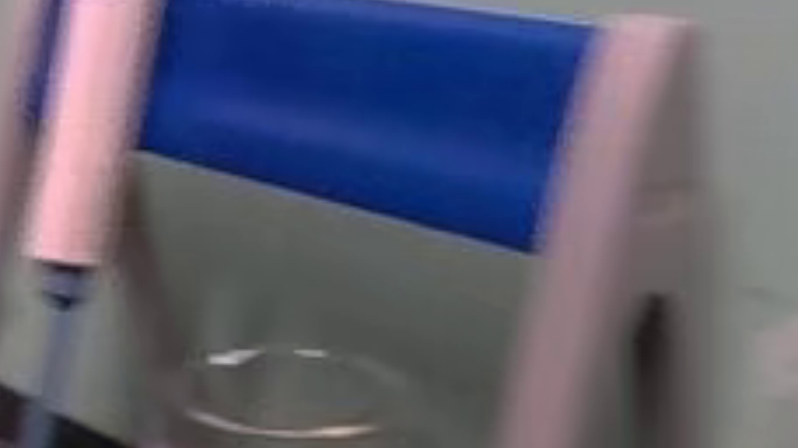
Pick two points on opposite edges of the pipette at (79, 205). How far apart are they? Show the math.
Real size ≈ 3.2 cm
Edges: (32, 197), (115, 211)
Size in the image = √((115 − 32)² + (211 − 197)²) = 84 px
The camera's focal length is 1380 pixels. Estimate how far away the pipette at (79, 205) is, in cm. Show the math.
Depth = focal length × real size / size in the image = 1380 × 3.2 / 84 = 52.6 cm
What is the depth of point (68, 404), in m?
0.781
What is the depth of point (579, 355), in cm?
38.9
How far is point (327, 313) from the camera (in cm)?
62.3
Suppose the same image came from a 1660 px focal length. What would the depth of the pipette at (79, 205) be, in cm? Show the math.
Depth = focal length × real size / size in the image = 1660 × 3.2 / 84 = 63.2 cm
